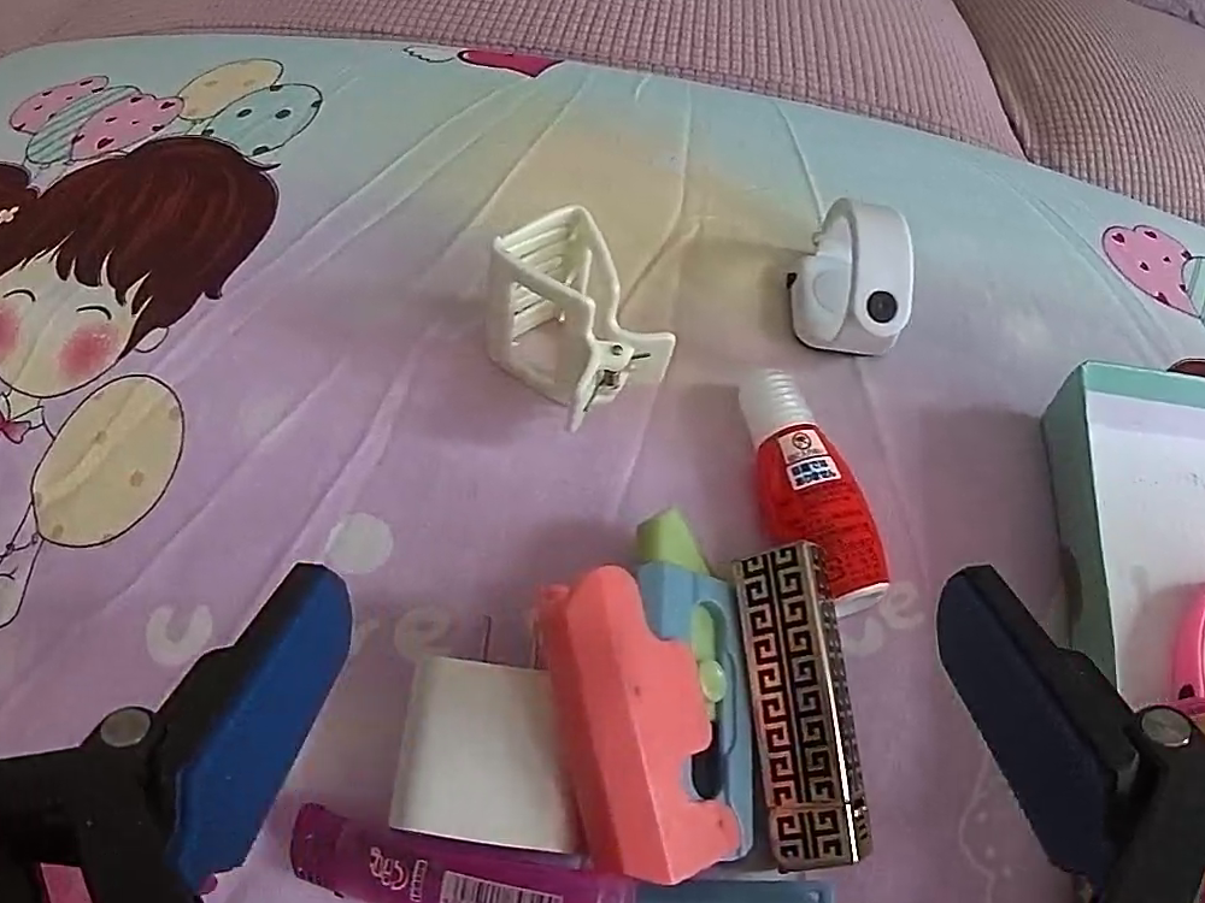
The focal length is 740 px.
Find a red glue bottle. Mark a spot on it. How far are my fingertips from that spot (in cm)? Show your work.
Where the fingertips would meet: at (637, 559), depth ~ 13.1 cm
Red glue bottle: at (810, 490), depth ~ 19.3 cm
Ahead = object depth - fingertip depth = 19.3 - 13.1 = 6.2 cm
Right of the fingertips ~ 4.6 cm
Down from the fingertips ~ -0.2 cm
Distance = sqrt(ahead**2 + right**2 + down**2) = sqrt(6.2**2 + 4.6**2 + (-0.2)**2) = 7.7 cm
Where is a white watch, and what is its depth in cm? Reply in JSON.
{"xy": [854, 285], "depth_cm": 21.3}
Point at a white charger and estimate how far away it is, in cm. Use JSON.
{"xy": [486, 755], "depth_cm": 14.0}
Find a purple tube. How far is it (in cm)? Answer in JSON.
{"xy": [460, 868], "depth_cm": 12.4}
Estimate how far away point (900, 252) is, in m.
0.214
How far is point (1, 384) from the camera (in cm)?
20.5
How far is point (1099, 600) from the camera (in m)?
0.163
